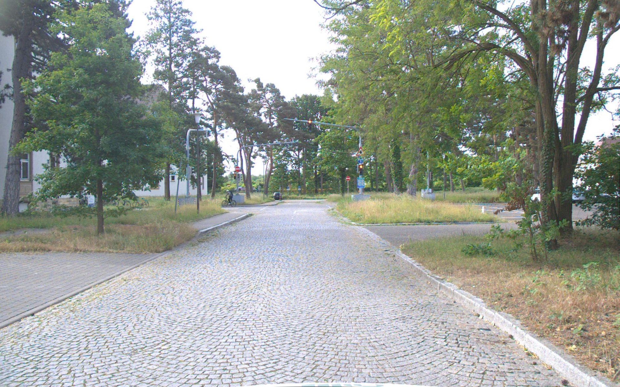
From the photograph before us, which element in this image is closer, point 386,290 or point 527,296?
point 527,296

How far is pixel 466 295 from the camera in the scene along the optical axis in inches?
291

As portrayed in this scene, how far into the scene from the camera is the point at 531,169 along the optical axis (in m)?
9.60

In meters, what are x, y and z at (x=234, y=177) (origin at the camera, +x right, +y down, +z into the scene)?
(-9.34, -1.42, 60.36)

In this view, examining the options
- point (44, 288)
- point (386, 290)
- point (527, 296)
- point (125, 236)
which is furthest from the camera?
point (125, 236)

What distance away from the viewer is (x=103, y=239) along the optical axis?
14.6 m

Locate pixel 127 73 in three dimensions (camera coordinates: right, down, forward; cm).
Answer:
(-572, -340, 1591)

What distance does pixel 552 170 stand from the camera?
11.7 m

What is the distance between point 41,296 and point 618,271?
27.7 feet

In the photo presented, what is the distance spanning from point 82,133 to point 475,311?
12818 mm

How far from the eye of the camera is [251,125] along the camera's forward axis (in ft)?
213

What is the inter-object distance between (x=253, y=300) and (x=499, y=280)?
3.70 m

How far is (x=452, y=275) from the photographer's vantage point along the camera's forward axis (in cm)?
879

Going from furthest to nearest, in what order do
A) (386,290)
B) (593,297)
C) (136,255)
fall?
(136,255), (386,290), (593,297)

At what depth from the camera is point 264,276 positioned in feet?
30.4

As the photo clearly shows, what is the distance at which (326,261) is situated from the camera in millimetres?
11353

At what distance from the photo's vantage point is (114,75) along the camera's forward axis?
15980 mm

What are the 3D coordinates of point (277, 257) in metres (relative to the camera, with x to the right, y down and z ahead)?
(-0.85, 1.47, 12.01)

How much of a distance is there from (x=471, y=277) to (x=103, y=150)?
11941 millimetres

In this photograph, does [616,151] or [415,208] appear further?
[415,208]

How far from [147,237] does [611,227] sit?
39.2ft

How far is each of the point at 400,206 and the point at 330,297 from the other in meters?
20.6

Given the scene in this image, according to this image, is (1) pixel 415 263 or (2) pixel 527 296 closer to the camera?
(2) pixel 527 296
